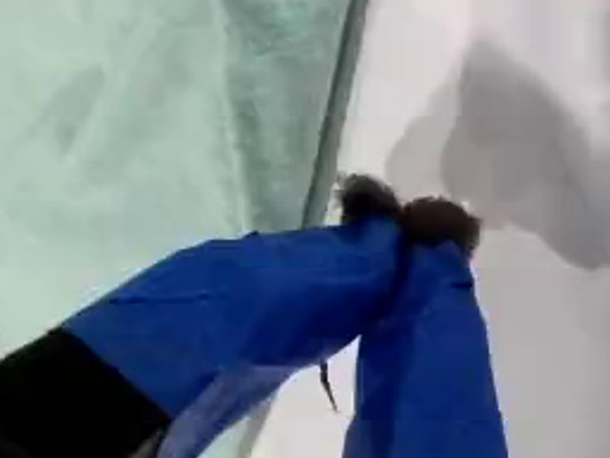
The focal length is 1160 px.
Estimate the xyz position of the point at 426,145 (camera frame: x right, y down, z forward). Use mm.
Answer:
(17, -12, 167)

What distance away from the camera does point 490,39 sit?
0.507 feet

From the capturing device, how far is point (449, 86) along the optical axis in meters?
0.162

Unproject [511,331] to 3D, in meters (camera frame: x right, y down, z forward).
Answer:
(0.030, 0.015, 0.167)

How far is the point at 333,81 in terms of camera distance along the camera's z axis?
174 millimetres

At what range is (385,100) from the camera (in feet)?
0.559

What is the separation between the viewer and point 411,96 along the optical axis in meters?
0.167

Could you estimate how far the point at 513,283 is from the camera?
0.537ft

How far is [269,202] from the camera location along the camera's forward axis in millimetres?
183

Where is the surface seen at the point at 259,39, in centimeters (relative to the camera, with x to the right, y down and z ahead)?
(-0.6, -2.7, 17.4)

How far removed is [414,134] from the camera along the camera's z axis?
169 millimetres

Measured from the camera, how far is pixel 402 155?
0.562 feet
